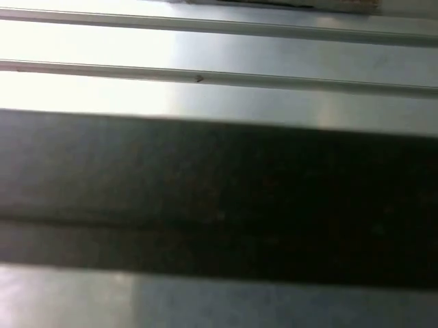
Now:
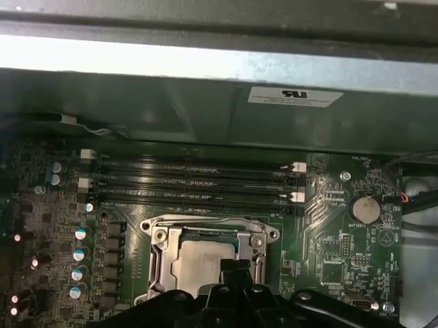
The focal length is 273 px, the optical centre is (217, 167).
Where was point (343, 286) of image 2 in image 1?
out of view
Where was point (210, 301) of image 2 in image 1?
on the gripper
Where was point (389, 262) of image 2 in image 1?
out of view
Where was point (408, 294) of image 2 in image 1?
out of view
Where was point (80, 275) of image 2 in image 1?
out of view
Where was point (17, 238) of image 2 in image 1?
out of view
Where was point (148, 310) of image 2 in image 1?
on the gripper
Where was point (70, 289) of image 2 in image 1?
out of view
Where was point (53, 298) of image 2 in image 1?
out of view
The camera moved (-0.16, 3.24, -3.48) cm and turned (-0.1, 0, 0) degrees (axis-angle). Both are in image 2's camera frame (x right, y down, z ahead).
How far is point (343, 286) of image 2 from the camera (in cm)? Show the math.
In image 1: out of view, so can't triangulate
Depth by eye ≈ 19.8 cm
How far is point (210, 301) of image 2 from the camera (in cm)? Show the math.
In image 1: it moves with the camera, so can't triangulate
Depth by eye ≈ 10.4 cm
